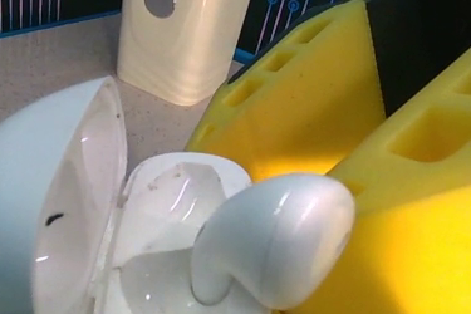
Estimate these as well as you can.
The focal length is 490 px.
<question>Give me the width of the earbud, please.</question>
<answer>17 mm</answer>
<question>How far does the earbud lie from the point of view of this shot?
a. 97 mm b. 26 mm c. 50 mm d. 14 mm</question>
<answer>c. 50 mm</answer>
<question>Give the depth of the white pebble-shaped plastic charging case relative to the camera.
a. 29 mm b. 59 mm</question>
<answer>b. 59 mm</answer>
